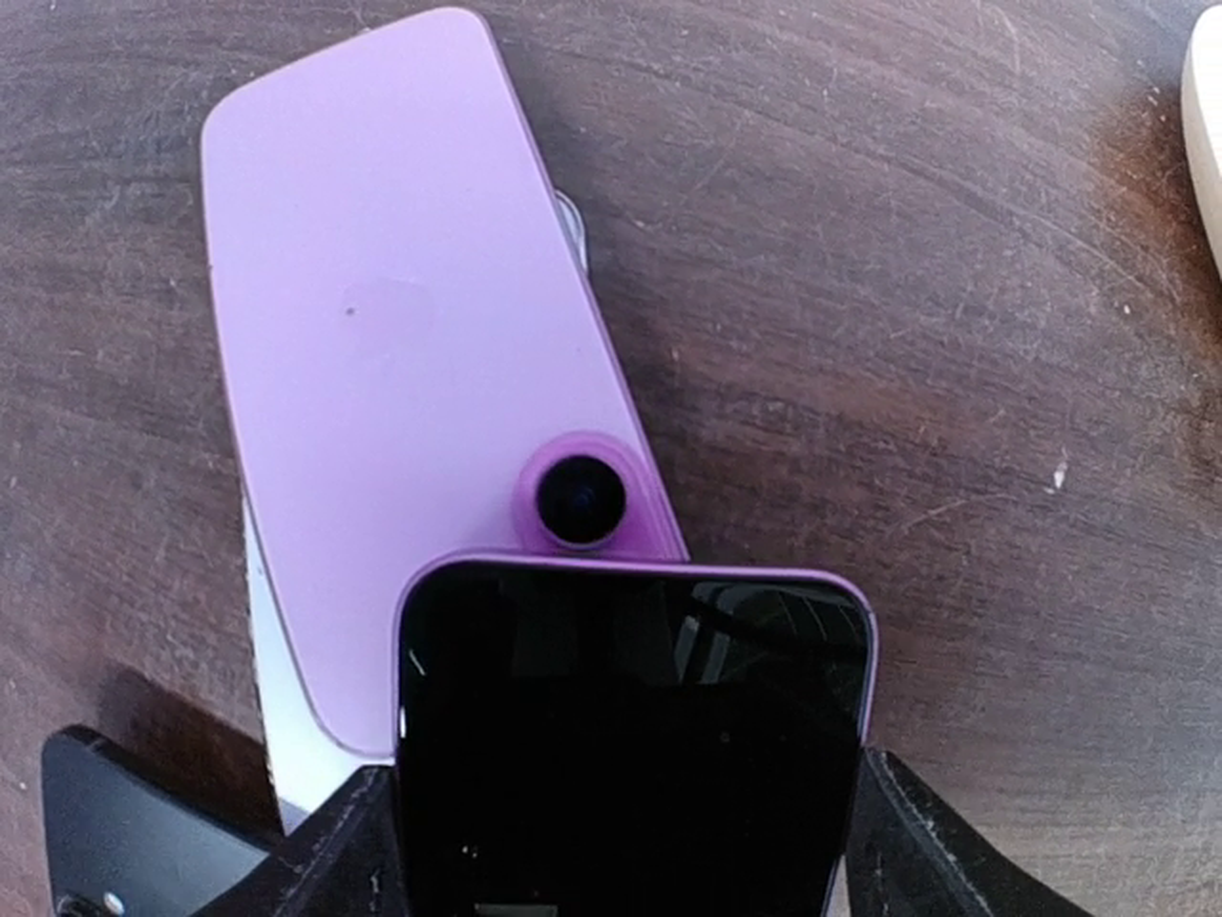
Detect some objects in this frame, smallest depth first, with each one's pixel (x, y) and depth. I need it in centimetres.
1. light purple smartphone: [596, 738]; 8.4 cm
2. light purple smartphone: [413, 333]; 10.7 cm

